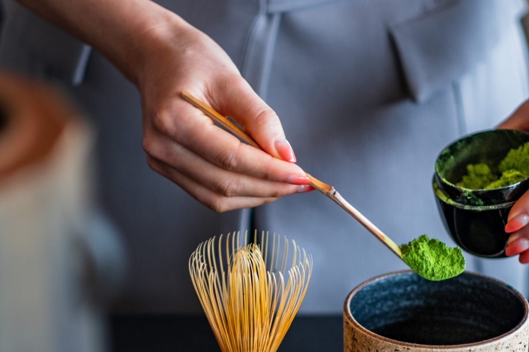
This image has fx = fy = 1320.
The bamboo tea scoop at (313, 179) lies at roughly 81cm from the camera.
From the bamboo matcha whisk at (250, 312) to the bamboo tea scoop at (313, 179) it is 12cm.
The bamboo matcha whisk sits 73cm from the camera.
